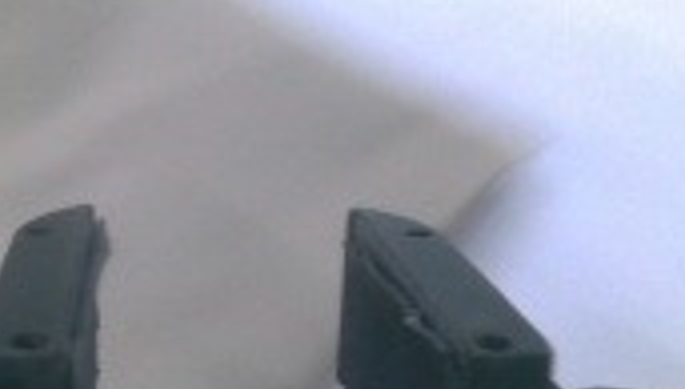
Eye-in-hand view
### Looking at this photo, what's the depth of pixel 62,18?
0.199 m

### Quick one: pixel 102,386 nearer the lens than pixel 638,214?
yes

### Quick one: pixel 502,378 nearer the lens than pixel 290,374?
yes

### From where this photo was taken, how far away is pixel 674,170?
0.187 m

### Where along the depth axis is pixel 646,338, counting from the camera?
0.167 m

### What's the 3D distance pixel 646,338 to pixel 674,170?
0.037 m

